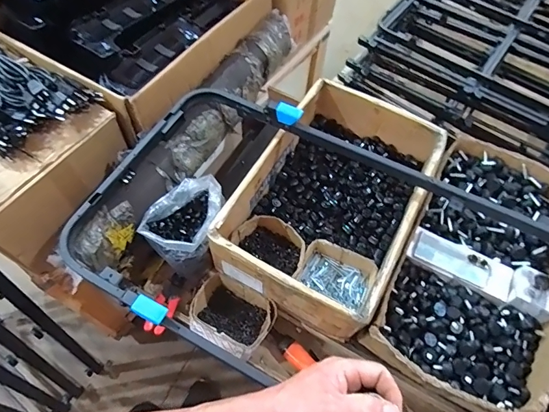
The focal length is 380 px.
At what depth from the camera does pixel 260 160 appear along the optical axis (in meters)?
0.83

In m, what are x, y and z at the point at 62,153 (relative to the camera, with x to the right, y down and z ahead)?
(-0.424, -0.105, 0.757)

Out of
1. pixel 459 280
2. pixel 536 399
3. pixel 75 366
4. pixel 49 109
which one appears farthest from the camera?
pixel 75 366

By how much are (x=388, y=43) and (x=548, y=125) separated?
0.75 m

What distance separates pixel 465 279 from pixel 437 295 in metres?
0.08

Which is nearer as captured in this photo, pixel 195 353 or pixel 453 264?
pixel 453 264

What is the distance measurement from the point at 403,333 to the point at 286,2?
0.92m

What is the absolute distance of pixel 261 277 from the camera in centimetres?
73.3

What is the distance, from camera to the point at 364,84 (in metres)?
1.89

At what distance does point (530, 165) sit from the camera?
947 millimetres

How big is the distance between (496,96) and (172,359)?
5.384 feet

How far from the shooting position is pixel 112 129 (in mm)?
816

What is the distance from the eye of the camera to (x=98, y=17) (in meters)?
0.96

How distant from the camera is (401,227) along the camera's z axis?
2.525 ft

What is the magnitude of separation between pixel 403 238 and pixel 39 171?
72.7cm

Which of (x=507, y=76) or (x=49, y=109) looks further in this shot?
(x=507, y=76)

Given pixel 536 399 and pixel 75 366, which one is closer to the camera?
pixel 536 399

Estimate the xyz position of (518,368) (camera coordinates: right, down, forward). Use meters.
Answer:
(0.470, 0.312, 0.728)

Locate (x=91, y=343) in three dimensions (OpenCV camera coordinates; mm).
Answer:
(-671, 503, 1385)

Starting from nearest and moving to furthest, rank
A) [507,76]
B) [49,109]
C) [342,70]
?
[49,109] < [507,76] < [342,70]

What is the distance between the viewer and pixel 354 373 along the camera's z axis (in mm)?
398

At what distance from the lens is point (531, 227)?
2.803ft

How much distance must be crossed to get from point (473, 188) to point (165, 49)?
2.816 ft
